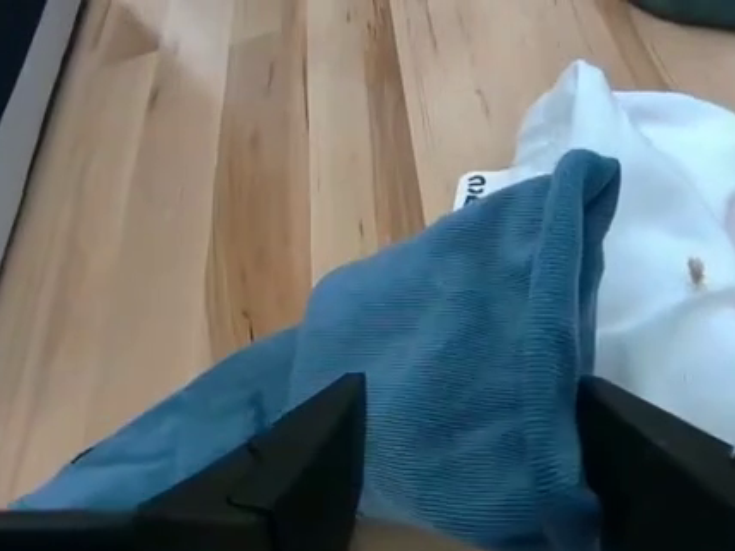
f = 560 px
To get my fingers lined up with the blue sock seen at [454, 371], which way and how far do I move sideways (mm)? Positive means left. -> +4
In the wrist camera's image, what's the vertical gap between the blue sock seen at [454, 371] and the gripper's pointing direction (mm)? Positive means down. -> -10
